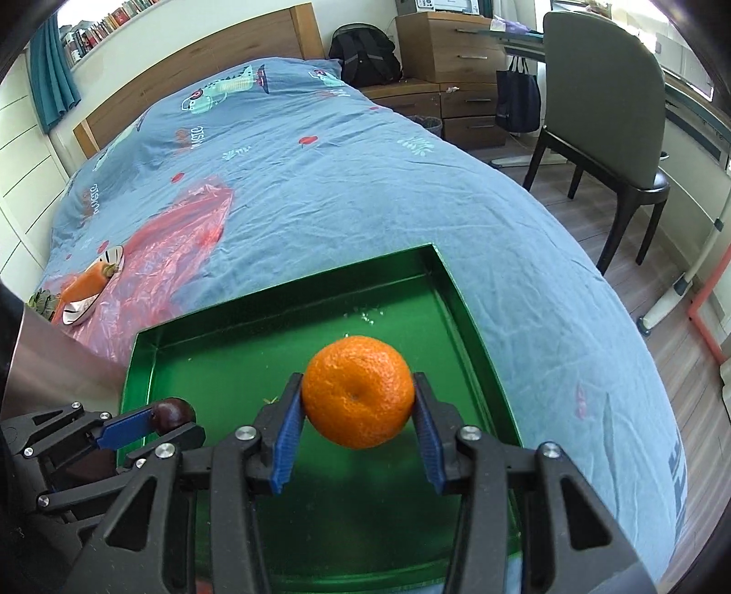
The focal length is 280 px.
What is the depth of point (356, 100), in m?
0.72
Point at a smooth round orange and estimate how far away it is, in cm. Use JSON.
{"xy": [356, 384], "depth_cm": 9.4}
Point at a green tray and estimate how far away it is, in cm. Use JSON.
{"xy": [361, 520], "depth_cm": 13.3}
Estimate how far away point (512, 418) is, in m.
0.12
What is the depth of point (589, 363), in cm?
14.4
